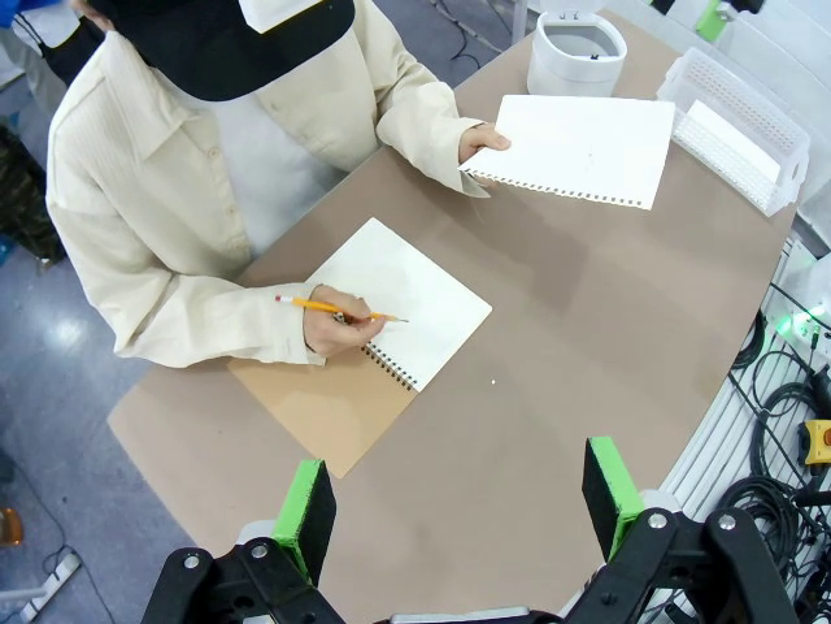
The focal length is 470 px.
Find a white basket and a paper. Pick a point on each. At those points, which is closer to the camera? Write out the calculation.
White basket: at (696, 78), depth ≈ 68.9 cm
Paper: at (377, 267), depth ≈ 60.9 cm
Comparison: 60.9 < 68.9
Closer: paper
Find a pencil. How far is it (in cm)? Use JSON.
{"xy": [299, 302], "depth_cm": 51.9}
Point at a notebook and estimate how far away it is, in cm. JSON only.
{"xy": [587, 148], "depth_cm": 43.1}
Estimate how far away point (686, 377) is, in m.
0.55
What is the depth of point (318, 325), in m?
0.51
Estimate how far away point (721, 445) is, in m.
0.65
